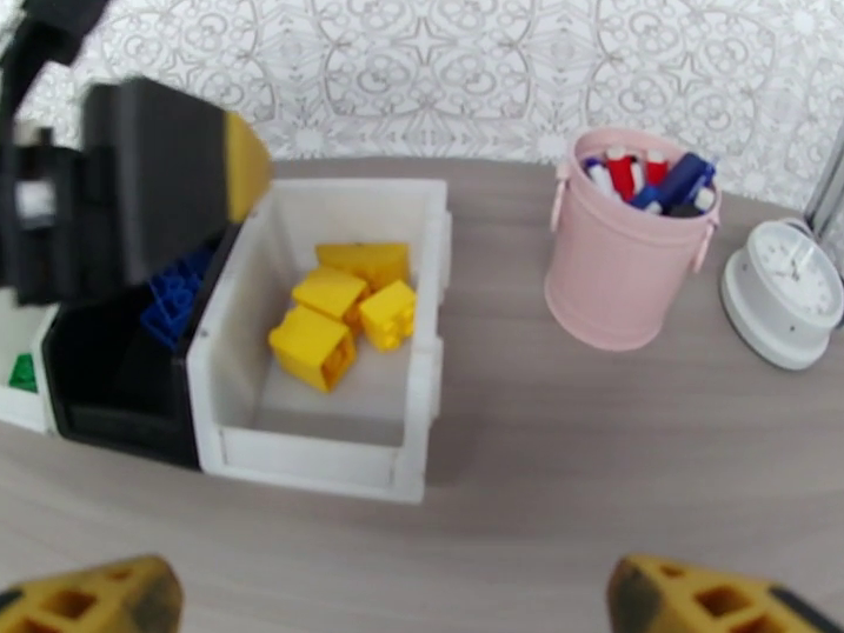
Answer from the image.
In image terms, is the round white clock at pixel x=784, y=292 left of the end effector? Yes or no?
No
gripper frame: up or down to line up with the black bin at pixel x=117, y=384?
It's down in the gripper's frame.
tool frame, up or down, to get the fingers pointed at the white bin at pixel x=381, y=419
The gripper should go down.
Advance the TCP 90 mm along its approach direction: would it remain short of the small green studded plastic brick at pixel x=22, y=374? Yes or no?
Yes
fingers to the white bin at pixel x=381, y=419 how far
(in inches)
It's 7.9 in.
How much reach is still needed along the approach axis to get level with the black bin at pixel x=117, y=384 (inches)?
8.4 in more.
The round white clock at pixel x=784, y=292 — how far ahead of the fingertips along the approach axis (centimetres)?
19.2 cm ahead.
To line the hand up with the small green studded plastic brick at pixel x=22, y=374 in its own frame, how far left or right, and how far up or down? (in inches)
Shift 11.9 in left and 2.8 in down.
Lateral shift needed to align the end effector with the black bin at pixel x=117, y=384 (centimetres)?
20.9 cm left.
